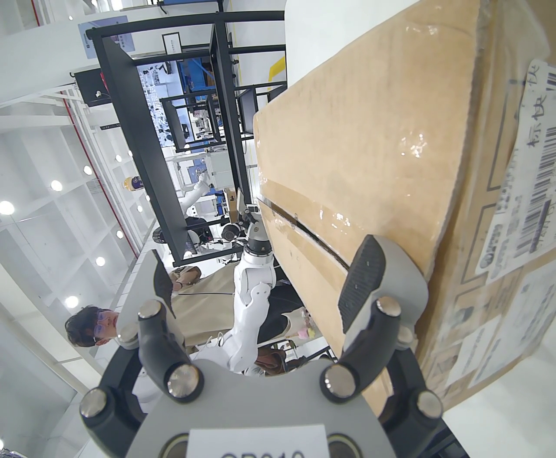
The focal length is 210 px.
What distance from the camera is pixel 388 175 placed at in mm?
86

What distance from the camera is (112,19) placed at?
251.0cm

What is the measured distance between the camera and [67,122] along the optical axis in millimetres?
3614

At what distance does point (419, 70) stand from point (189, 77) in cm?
364.9

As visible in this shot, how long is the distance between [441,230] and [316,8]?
0.492m

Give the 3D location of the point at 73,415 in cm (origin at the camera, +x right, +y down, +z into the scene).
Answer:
(-283.5, 264.3, 266.6)

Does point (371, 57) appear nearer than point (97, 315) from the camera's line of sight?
Yes

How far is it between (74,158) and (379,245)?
5532 mm

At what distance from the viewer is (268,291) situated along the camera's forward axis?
52.9 cm

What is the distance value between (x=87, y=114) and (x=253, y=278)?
5.172m

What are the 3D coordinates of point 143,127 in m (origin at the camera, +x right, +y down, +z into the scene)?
(-0.469, -0.368, 0.739)

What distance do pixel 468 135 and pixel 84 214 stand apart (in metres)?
5.360

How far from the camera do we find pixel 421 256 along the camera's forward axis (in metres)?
0.079

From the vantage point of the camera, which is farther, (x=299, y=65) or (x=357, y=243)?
(x=299, y=65)

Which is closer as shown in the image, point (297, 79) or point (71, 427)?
point (297, 79)

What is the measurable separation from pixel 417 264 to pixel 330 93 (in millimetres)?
96

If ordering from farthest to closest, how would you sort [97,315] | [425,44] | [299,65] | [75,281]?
[75,281], [97,315], [299,65], [425,44]

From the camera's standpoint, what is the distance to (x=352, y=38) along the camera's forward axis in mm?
289

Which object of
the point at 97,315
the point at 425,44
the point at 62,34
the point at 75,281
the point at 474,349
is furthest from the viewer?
the point at 75,281

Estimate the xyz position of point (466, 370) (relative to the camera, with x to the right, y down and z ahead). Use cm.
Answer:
(12.0, 8.8, 12.1)

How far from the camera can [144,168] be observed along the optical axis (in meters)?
0.679

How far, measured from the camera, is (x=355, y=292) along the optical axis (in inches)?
3.46

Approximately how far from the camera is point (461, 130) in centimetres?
5.7
